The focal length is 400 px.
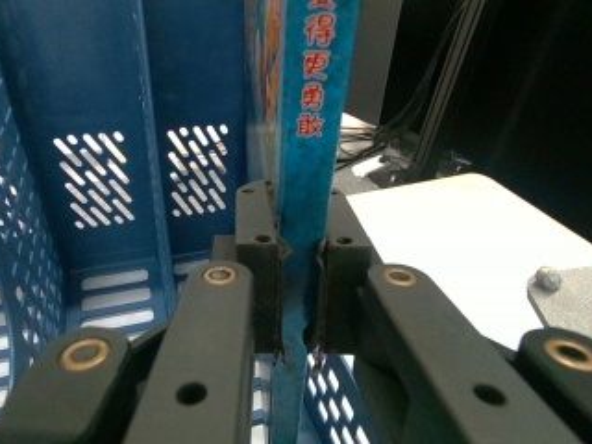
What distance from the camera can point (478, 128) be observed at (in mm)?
1602

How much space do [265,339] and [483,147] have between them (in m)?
1.697

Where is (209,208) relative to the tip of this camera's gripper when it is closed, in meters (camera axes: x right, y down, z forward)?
(-0.079, -0.015, 0.253)

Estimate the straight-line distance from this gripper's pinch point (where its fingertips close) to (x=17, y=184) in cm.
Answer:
20.6

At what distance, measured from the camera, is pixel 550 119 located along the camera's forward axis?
1.343 meters

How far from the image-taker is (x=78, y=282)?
13.47 inches

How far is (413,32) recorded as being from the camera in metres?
1.711

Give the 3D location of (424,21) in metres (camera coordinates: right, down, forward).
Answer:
(0.526, -0.828, 1.700)

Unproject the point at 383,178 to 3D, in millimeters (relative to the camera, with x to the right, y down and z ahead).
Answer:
(398, -200, 1887)

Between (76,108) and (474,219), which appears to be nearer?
(76,108)

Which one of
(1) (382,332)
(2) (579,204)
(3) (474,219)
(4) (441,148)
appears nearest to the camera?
(1) (382,332)

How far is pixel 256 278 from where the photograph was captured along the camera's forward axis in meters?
0.086

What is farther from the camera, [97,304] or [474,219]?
[474,219]

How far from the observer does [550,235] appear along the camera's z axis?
0.506 metres

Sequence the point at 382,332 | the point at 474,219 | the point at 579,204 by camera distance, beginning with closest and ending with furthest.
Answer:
1. the point at 382,332
2. the point at 474,219
3. the point at 579,204

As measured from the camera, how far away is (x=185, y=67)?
284mm

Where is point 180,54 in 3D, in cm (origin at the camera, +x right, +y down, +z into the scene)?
(-8.2, -11.9, 27.8)

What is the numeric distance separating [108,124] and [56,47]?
2.35 inches

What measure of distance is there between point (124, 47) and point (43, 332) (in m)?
0.194

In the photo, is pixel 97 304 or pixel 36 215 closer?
pixel 36 215

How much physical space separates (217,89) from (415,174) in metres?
1.605

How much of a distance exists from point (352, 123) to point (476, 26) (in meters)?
0.987

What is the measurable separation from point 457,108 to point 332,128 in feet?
5.632

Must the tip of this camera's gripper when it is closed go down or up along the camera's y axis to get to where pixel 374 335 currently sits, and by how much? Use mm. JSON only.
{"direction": "down", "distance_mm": 20}

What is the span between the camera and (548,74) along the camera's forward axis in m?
1.320

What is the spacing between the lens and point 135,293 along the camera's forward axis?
0.343 metres

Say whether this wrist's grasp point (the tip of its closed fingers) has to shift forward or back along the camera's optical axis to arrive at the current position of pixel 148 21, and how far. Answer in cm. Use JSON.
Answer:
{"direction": "forward", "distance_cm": 14.6}
